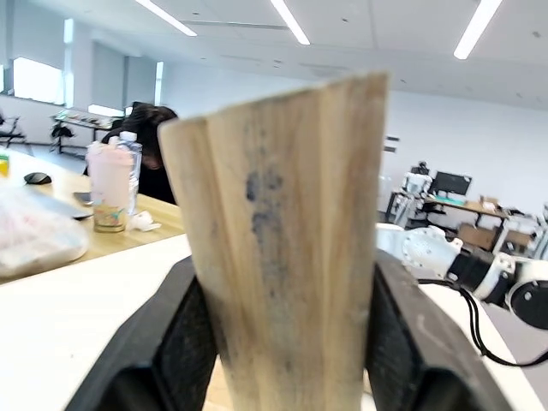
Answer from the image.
> how far is the point at x=156, y=229 from the point at x=231, y=334 in real life
No need to be exact. Spell it out.
sixty centimetres
> Calculate the distance from the point at x=152, y=305 to the point at x=38, y=295. No need to be exact. Spell it out.
thirty-nine centimetres
> Which has more distance from the camera: the point at x=38, y=295 or the point at x=231, y=334?
the point at x=38, y=295
> Is the point at x=152, y=305 more than 5 centimetres from where the picture was taken?
yes
> Could you work out the distance between the point at x=184, y=217 and the point at x=73, y=378? No need to be exact. Spell it out.
twenty-eight centimetres
